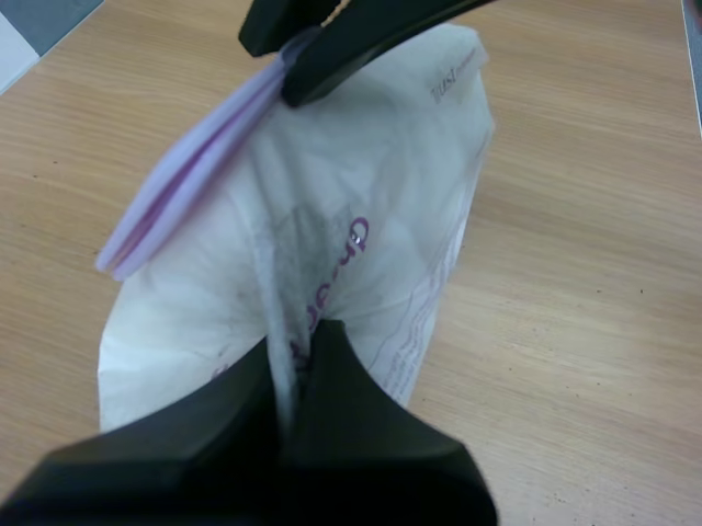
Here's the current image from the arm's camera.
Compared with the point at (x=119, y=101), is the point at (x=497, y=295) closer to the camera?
yes
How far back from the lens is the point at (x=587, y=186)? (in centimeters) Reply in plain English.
26.2cm, roughly.
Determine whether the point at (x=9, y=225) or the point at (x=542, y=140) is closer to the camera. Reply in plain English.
Pretty sure it's the point at (x=9, y=225).
